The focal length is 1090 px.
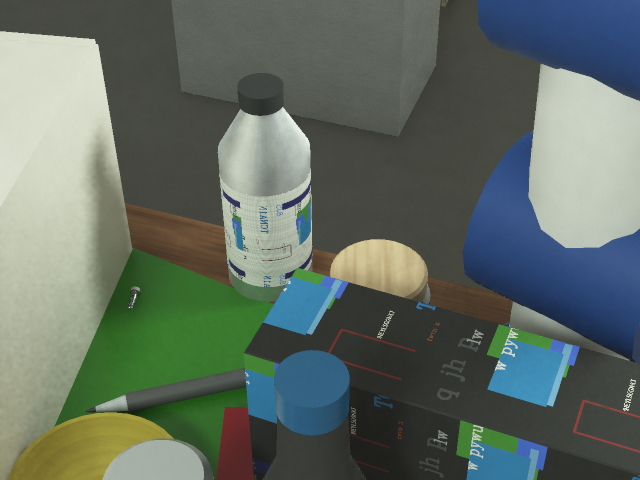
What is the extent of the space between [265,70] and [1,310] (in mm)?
1969

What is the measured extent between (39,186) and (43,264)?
50 millimetres

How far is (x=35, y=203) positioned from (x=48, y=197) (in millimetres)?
19

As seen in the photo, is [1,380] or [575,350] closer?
[575,350]

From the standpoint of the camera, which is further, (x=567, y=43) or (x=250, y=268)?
(x=250, y=268)

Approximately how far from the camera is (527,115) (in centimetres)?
257.9

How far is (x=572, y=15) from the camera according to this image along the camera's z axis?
46.1 centimetres

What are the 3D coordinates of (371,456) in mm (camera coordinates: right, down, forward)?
(26, 109, 554)

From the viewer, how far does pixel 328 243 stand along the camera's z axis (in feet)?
7.383

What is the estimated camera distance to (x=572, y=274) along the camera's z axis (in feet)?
1.850

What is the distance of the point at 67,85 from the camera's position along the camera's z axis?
67.8 cm

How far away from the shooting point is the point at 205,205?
2.345 metres

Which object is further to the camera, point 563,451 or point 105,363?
point 105,363

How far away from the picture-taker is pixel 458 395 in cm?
51.8

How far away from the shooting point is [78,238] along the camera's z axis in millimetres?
716

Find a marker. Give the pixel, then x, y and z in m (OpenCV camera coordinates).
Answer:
[175, 392], at (-0.094, 0.100, 0.715)

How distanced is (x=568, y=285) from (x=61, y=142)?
12.42 inches

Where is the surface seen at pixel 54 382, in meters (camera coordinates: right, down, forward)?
(-0.170, 0.091, 0.700)
